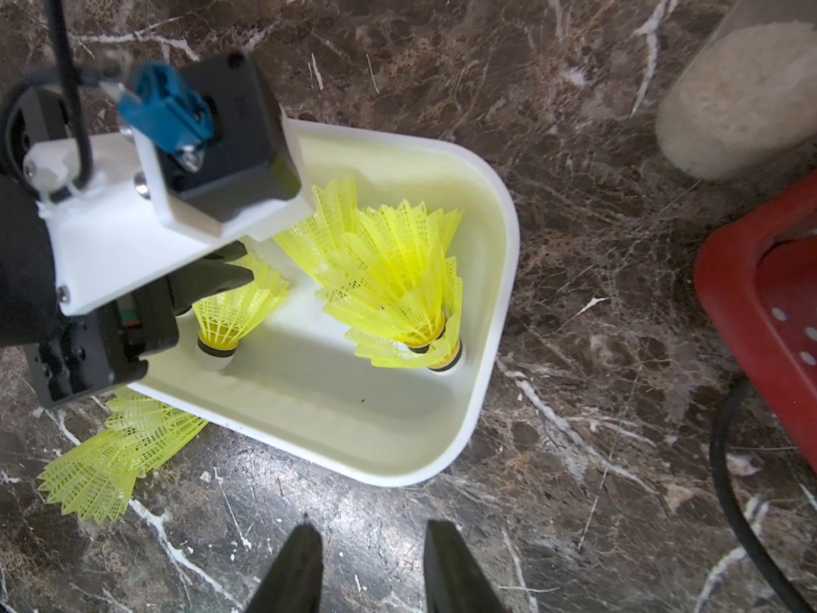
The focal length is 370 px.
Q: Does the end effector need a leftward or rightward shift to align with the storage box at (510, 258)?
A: Should be right.
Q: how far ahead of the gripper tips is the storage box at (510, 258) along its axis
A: About 105 millimeters along the axis.
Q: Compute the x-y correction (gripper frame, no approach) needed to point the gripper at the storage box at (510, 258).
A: It's 62 millimeters right and 39 millimeters up in the gripper's frame.
